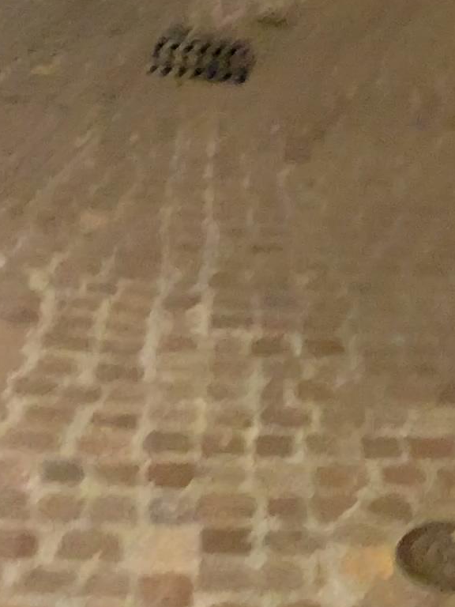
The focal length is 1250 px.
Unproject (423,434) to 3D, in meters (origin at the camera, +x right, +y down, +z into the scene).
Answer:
(0.37, 0.25, 2.35)

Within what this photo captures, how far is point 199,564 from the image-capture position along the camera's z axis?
1.97m

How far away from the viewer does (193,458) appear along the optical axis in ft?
7.42

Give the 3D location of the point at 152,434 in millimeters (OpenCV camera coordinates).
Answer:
(-140, 242, 2327)

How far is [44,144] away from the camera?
377 cm

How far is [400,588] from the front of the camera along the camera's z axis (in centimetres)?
192

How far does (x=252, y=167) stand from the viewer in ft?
12.1

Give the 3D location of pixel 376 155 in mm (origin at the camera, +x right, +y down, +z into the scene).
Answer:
(456, -451, 3849)

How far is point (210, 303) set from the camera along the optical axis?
2.84 meters

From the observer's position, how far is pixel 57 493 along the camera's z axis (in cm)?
214

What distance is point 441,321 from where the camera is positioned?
2788 millimetres

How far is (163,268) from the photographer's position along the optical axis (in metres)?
3.00
